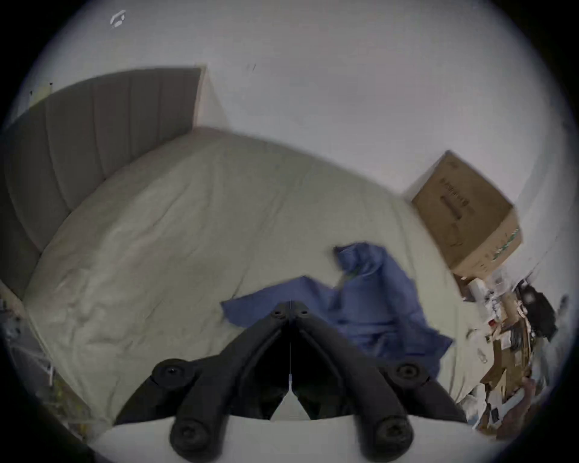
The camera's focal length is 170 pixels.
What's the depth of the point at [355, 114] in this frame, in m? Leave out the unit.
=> 0.716
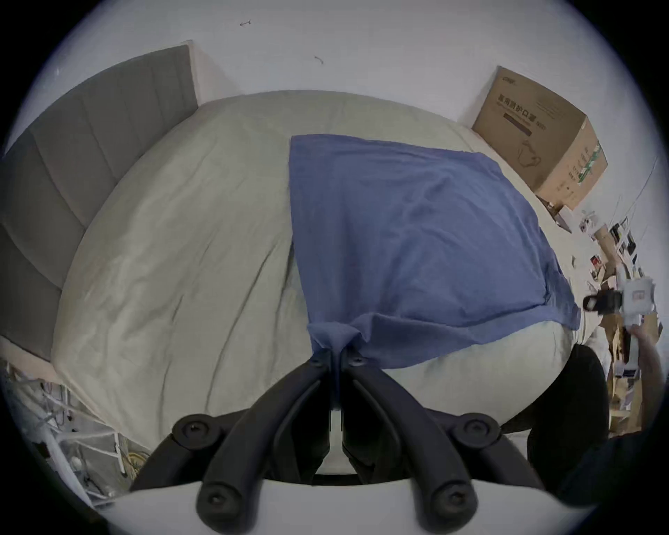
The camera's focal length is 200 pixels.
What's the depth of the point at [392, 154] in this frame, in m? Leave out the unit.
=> 0.373
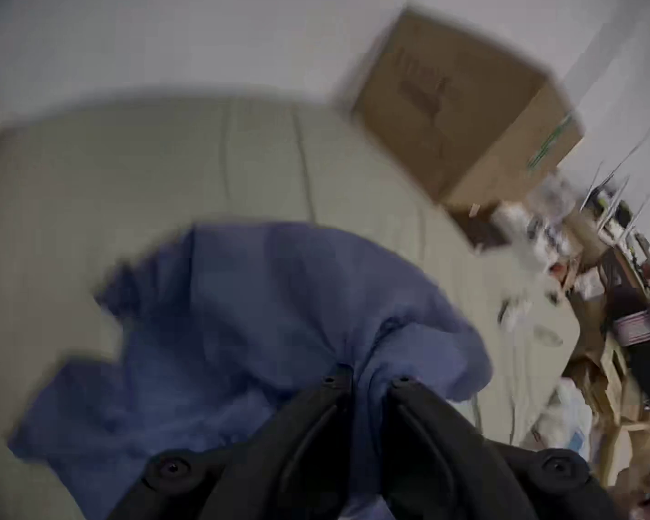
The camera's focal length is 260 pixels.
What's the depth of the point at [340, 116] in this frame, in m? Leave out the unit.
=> 0.694
